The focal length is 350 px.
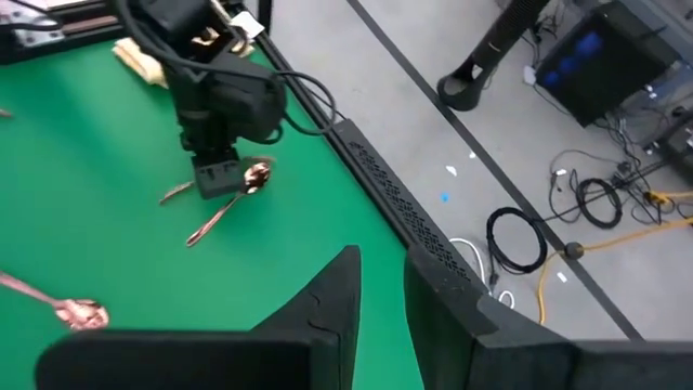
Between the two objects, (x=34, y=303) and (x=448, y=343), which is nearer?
(x=448, y=343)

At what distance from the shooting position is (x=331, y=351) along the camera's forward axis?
5.0 cm

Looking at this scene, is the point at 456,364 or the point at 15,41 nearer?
the point at 456,364

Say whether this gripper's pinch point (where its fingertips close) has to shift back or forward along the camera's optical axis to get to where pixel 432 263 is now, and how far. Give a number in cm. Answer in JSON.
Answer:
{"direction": "back", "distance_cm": 1.8}

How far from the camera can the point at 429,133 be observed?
5.979 feet

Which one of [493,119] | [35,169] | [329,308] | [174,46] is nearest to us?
[329,308]

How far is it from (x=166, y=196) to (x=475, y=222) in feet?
4.748

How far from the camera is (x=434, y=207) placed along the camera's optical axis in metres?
1.632

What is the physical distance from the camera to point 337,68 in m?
1.867

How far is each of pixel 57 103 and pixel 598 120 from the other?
8.620ft

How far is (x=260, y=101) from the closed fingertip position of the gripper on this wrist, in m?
0.288

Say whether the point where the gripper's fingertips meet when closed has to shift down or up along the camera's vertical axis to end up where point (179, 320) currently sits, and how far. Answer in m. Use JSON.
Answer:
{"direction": "down", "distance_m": 0.137}

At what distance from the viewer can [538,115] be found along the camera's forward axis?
2.108 meters

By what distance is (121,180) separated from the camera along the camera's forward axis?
49.3 cm

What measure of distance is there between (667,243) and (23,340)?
2.619 metres

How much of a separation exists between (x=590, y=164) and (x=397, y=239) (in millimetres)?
2006

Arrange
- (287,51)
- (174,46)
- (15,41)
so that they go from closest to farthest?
(174,46)
(15,41)
(287,51)

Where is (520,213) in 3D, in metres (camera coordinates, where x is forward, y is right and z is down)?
(1.451, 0.717, 0.071)

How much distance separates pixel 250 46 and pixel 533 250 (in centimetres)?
152.0

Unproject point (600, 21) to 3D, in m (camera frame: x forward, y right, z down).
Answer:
(1.823, 1.329, -0.925)

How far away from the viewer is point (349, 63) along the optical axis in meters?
1.905

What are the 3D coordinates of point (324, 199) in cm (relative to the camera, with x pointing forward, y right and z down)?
(56.1, -3.8, 0.5)

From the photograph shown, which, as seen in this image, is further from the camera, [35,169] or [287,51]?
[287,51]

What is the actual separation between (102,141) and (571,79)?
240.1cm

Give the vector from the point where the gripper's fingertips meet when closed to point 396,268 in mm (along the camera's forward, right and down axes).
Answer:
(434, 65, 92)

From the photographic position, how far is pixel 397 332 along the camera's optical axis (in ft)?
1.650

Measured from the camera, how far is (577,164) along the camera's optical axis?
2.004 meters
